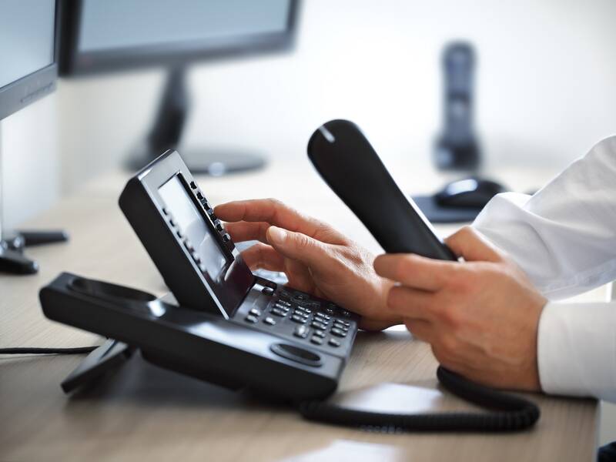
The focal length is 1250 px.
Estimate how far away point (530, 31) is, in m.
2.052
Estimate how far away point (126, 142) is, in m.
2.216
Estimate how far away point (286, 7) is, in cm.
197.6
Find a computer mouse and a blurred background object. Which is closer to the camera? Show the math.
Computer mouse: at (468, 192), depth ≈ 161.9 cm
Blurred background object: at (457, 111), depth ≈ 208.0 cm
Comparison: 161.9 < 208.0
Answer: computer mouse
